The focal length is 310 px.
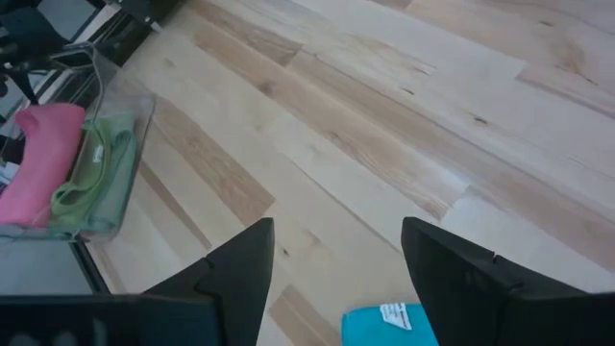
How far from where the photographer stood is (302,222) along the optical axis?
0.331 metres

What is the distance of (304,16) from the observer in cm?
42.2

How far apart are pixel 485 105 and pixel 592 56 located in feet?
0.316

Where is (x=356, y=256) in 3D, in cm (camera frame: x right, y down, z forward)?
(4.7, 7.9, 30.1)

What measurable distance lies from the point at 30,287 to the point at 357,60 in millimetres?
549

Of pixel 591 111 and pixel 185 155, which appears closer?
pixel 591 111

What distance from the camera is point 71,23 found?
661 mm

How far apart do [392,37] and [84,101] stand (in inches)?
20.26

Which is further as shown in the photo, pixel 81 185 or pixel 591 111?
pixel 81 185

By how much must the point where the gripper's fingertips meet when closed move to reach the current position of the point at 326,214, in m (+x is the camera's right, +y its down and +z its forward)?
(0.008, 0.023, 0.216)

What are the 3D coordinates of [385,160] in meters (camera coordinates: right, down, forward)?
(0.079, -0.015, 0.320)

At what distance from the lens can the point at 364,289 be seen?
0.289m

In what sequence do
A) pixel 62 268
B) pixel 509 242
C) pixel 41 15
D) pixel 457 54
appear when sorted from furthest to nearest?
1. pixel 62 268
2. pixel 41 15
3. pixel 457 54
4. pixel 509 242

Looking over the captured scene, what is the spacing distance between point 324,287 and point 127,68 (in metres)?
0.494

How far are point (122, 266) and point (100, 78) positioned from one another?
0.323 metres

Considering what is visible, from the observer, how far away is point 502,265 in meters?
0.070

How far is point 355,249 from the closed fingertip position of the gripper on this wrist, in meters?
0.205

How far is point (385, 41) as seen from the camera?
36.4cm

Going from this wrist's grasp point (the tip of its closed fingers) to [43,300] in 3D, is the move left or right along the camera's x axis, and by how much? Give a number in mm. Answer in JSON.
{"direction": "left", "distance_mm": 40}

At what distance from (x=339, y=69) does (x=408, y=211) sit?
7.42 inches

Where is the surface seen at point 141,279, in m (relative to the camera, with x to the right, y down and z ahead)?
(-0.206, 0.129, 0.382)

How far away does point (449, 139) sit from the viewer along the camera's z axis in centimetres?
30.3

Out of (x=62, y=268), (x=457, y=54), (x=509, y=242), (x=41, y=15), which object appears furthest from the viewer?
(x=62, y=268)

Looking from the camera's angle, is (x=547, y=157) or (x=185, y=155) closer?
(x=547, y=157)

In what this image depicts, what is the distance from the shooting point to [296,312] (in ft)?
0.998

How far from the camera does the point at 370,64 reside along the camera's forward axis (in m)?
0.362

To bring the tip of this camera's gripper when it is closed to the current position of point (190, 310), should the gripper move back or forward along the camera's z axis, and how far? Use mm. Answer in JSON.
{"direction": "back", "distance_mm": 62}
